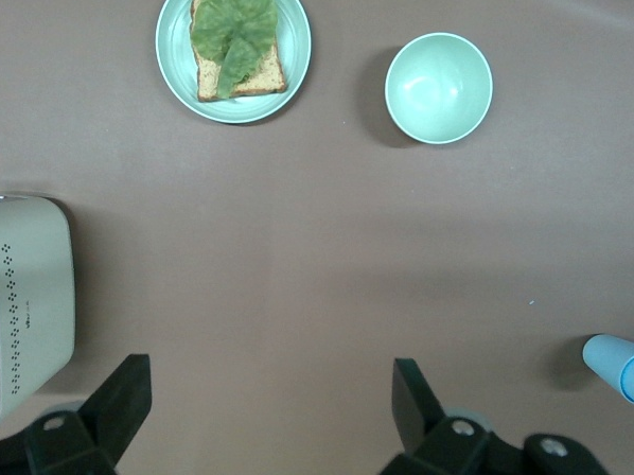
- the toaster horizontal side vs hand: left
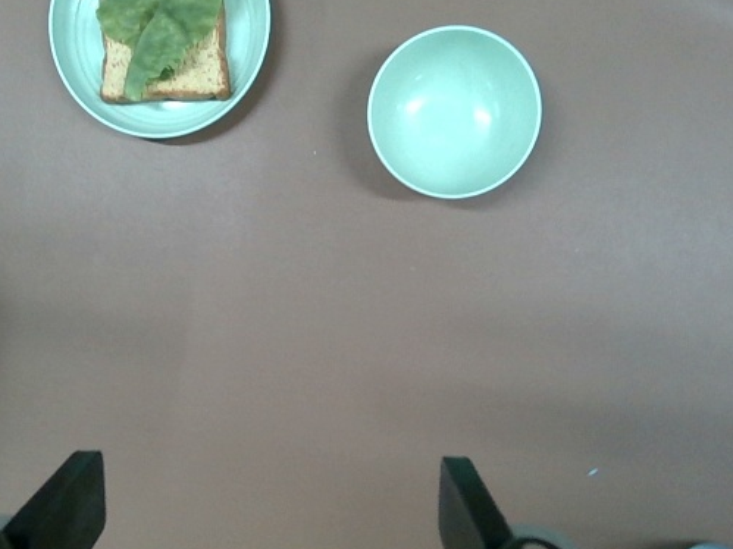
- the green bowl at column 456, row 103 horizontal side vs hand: right
